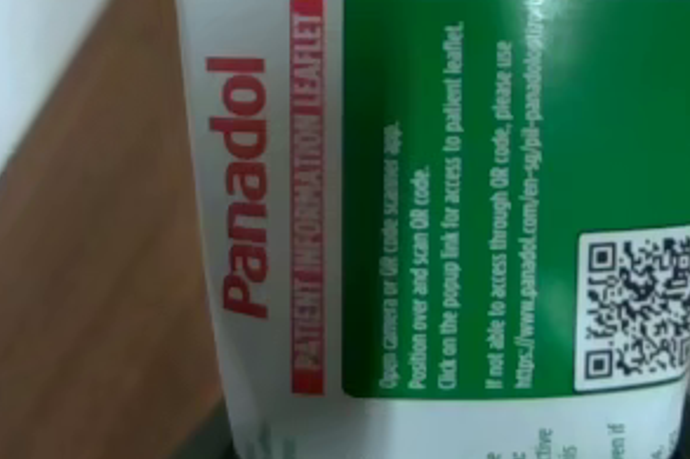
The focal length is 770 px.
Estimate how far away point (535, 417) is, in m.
0.068
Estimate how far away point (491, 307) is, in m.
0.066
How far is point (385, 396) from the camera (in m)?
0.067
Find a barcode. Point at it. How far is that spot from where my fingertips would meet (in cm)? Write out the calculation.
Where the fingertips would meet: pixel (454, 397), depth ~ 9.5 cm
Barcode: pixel (644, 267), depth ~ 6.7 cm
Forward = object depth - fingertip depth = 6.7 - 9.5 = -2.8 cm
Right of the fingertips ~ 1.7 cm
Down from the fingertips ~ -2.1 cm
Total distance = sqrt(forward**2 + right**2 + down**2) = sqrt((-2.8)**2 + 1.7**2 + (-2.1)**2) = 3.9 cm
